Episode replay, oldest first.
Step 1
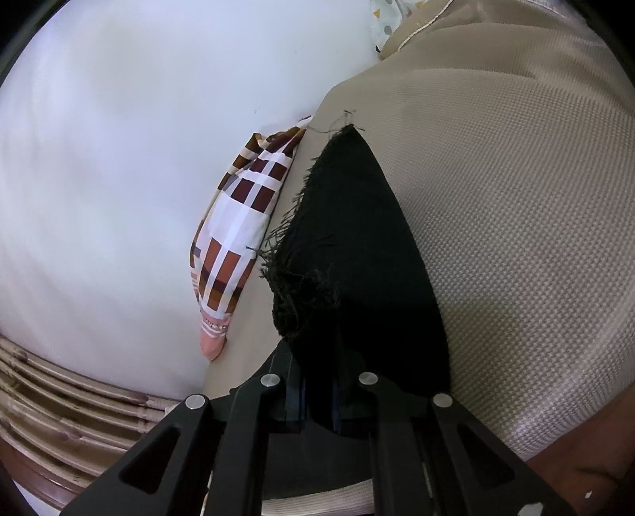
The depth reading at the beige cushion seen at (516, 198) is 3.9 inches.
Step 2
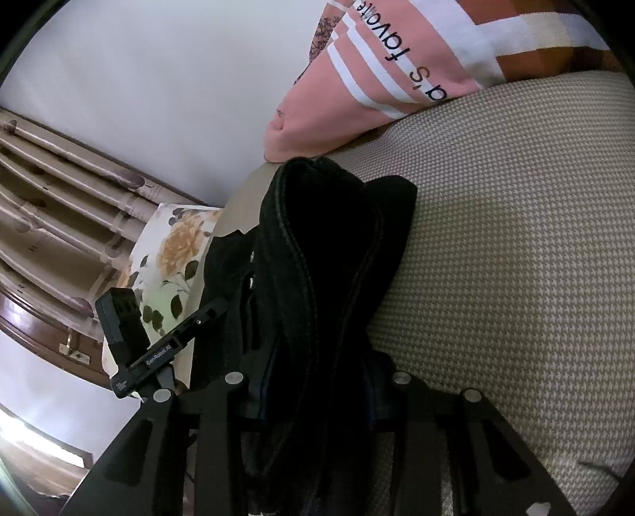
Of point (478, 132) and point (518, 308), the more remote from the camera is point (478, 132).
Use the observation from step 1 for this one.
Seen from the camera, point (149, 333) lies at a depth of 33.8 inches.
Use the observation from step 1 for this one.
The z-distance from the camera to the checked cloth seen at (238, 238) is 20.4 inches.
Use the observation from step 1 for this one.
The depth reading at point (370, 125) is 10.0 inches.
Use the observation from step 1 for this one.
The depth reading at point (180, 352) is 38.1 inches.
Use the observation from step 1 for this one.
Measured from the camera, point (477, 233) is 4.8 inches away.
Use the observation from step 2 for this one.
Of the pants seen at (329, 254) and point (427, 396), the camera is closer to point (427, 396).
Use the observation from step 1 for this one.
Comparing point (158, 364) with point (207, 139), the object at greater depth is point (158, 364).
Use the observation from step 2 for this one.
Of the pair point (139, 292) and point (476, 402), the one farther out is point (139, 292).
